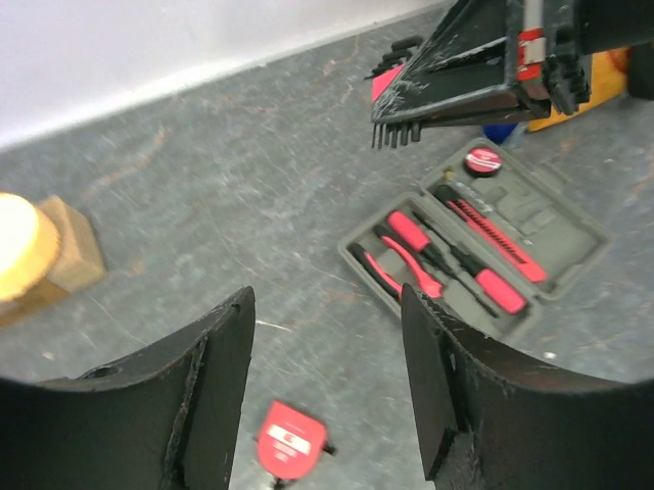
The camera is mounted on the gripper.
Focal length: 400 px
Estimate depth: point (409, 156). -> The distance between the lens and point (409, 156) is 53.7 centimetres.
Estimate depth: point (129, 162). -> The distance between the lens and point (129, 162) is 54.6 centimetres.
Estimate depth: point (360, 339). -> The distance between the lens and point (360, 339) is 42.9 centimetres.
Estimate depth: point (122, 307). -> The distance between the lens and point (122, 307) is 45.3 centimetres.
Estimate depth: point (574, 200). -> The distance between the lens and point (574, 200) is 50.0 centimetres.
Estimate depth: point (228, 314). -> The distance between the lens and point (228, 314) is 11.3 centimetres.
